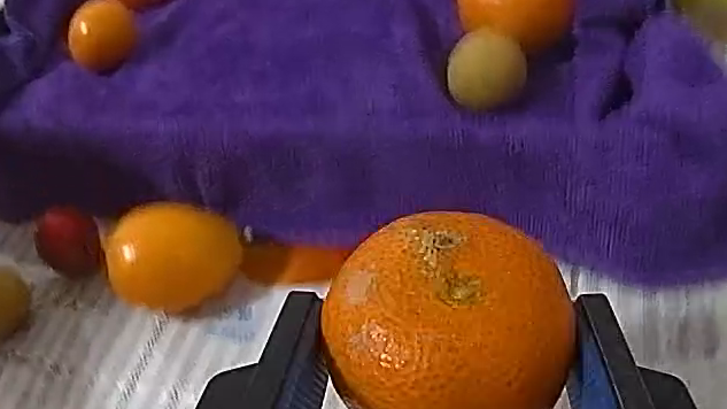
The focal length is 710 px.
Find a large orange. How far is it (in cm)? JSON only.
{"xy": [448, 316], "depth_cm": 10.1}
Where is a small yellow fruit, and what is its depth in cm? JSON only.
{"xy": [487, 68], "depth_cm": 23.3}
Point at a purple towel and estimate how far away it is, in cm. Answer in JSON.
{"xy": [283, 99], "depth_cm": 26.9}
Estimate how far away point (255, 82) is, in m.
0.280
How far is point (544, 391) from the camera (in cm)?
10.2
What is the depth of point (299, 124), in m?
0.201
